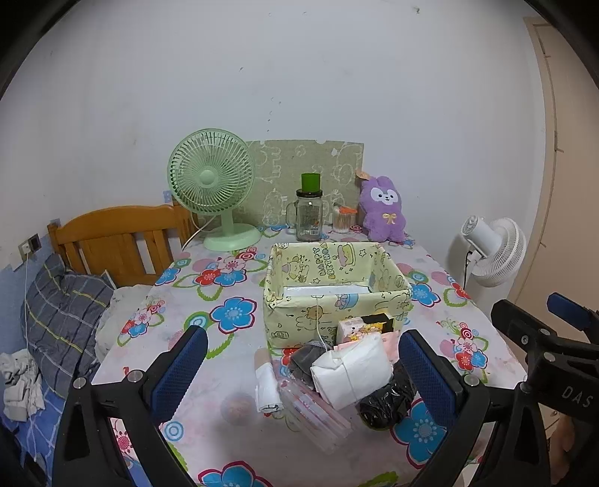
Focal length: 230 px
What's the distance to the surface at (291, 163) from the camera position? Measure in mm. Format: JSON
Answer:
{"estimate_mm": 678}
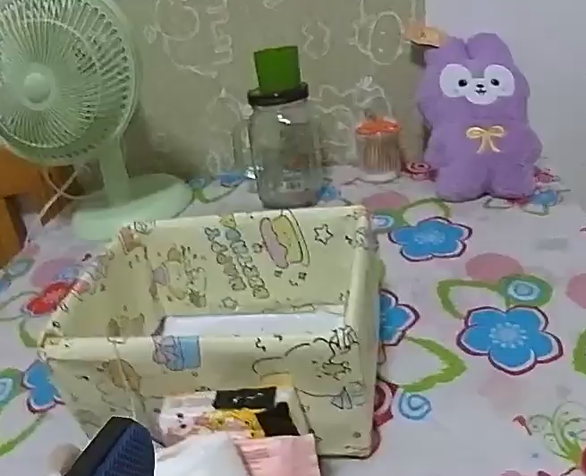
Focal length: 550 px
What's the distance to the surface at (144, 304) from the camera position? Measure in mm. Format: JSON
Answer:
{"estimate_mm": 433}
